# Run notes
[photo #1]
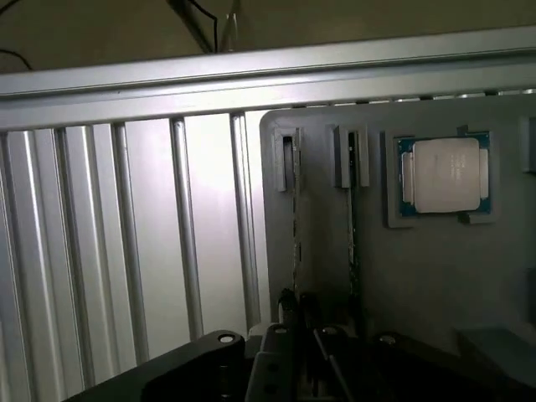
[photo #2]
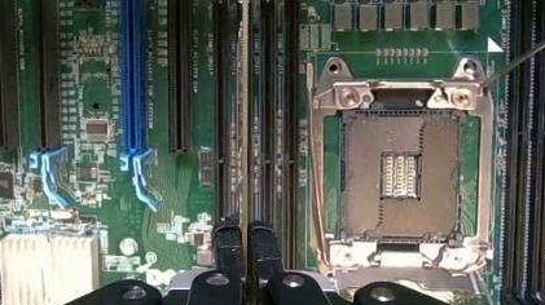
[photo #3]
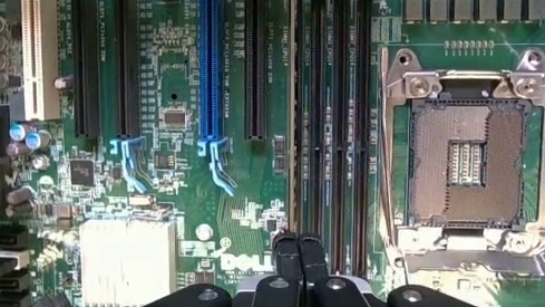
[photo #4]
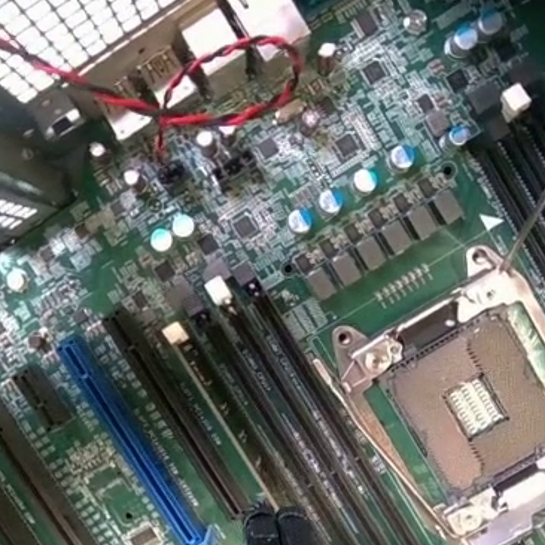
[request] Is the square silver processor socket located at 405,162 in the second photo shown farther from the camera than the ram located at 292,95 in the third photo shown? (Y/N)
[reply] Y.
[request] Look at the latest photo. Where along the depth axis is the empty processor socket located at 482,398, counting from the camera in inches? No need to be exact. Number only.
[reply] 9
